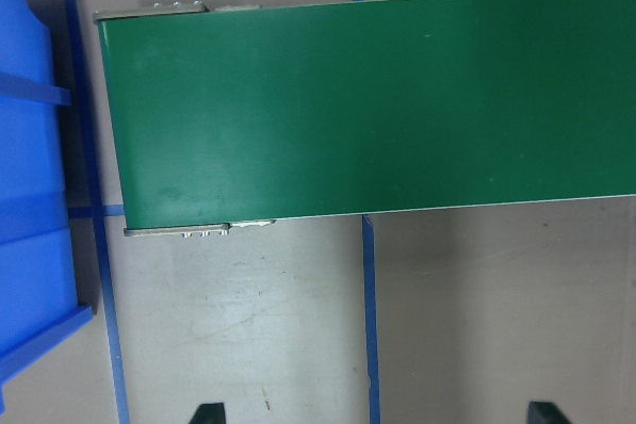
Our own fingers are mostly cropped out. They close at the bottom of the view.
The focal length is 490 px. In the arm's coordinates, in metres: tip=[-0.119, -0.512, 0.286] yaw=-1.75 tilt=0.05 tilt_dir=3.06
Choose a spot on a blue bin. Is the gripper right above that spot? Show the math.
Blue bin: at (39, 313)
Where the gripper would land: (355, 248)
Offset right in the image ≈ -0.247 m
Offset up in the image ≈ -0.038 m
Image right, in the arm's axes = (cos(yaw), sin(yaw)) = (cos(-1.75), sin(-1.75)) = (-0.178, -0.984)
Image up, in the arm's axes = (-sin(yaw), cos(yaw)) = (0.984, -0.178)
Move = offset right × image right + offset up × image up = -0.247 × (-0.178, -0.984) + (-0.038) × (0.984, -0.178) = (0.007, 0.250) m
Goal = tip + move = (-0.119, -0.512) + (0.007, 0.250) = (-0.112, -0.262) m
Distance to move = √(0.007² + 0.250²) = 0.250 m
Lined up (within 0.02 m)? 0.250 ≥ 0.02, so no
